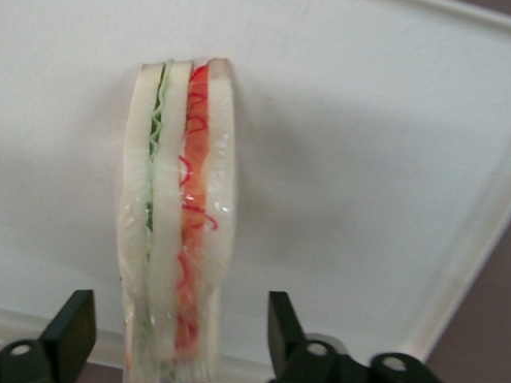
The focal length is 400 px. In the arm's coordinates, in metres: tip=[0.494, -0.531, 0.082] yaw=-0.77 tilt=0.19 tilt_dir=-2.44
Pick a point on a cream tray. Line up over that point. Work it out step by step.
Cream tray: pixel (4, 130)
Spot straight below the gripper: (183, 304)
Gap right in the picture ~ -0.104 m
Gap up in the picture ~ 0.054 m
Picture right, in the arm's axes = (cos(yaw), sin(yaw)) = (cos(-0.77), sin(-0.77)) = (0.718, -0.696)
Picture up, in the arm's axes = (-sin(yaw), cos(yaw)) = (0.696, 0.718)
Move = gap right * picture right + gap up * picture up = -0.104 * (0.718, -0.696) + 0.054 * (0.696, 0.718) = (-0.037, 0.111) m
Goal = tip + move = (0.494, -0.531) + (-0.037, 0.111) = (0.457, -0.420) m
Distance to move = sqrt((-0.037)**2 + 0.111**2) = 0.117 m
Lined up already (within 0.02 m)? 0.117 >= 0.02, so no
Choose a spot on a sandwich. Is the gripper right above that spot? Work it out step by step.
Sandwich: pixel (178, 233)
Spot straight below the gripper: (183, 304)
Gap right in the picture ~ -0.002 m
Gap up in the picture ~ 0.027 m
Picture right, in the arm's axes = (cos(yaw), sin(yaw)) = (cos(-0.77), sin(-0.77)) = (0.718, -0.696)
Picture up, in the arm's axes = (-sin(yaw), cos(yaw)) = (0.696, 0.718)
Move = gap right * picture right + gap up * picture up = -0.002 * (0.718, -0.696) + 0.027 * (0.696, 0.718) = (0.017, 0.021) m
Goal = tip + move = (0.494, -0.531) + (0.017, 0.021) = (0.511, -0.510) m
Distance to move = sqrt(0.017**2 + 0.021**2) = 0.027 m
Lined up (within 0.02 m)? 0.027 >= 0.02, so no
